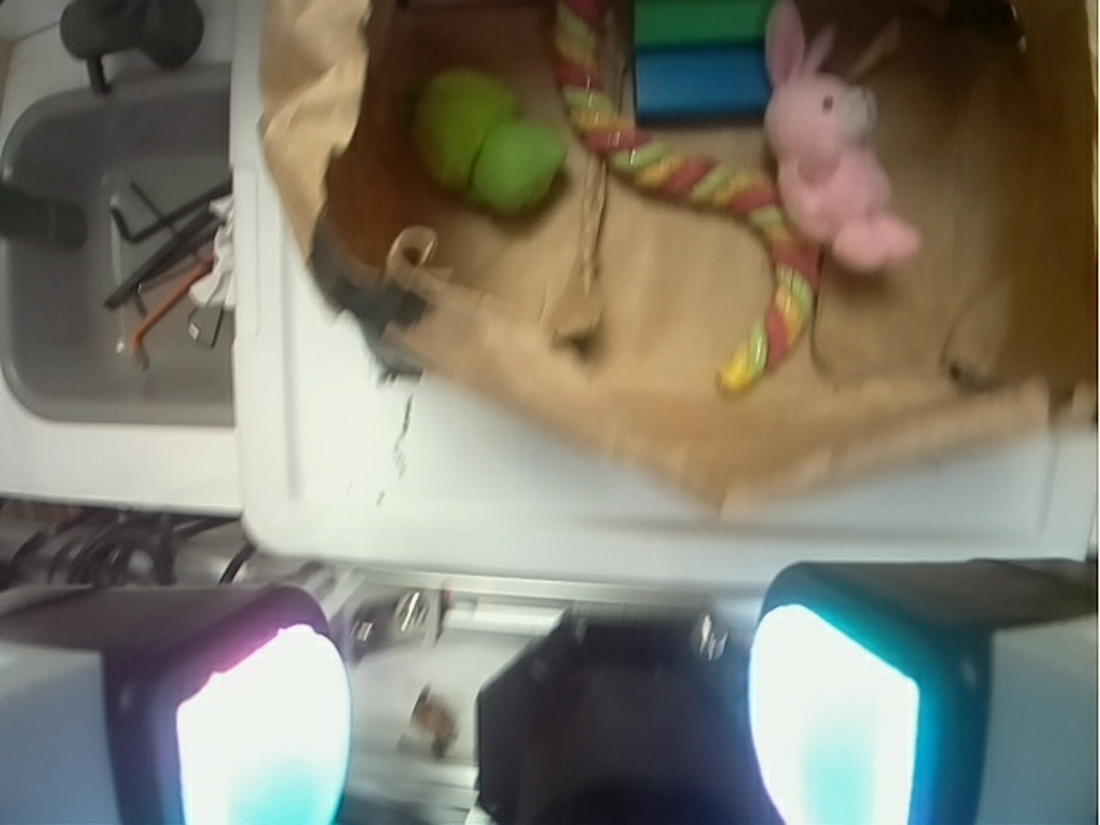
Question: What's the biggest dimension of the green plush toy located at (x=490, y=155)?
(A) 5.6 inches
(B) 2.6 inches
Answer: (B)

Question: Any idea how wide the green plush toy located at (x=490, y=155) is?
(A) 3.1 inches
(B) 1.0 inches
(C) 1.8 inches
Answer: (C)

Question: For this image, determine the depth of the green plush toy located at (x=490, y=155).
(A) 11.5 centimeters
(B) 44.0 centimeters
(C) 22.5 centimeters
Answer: (C)

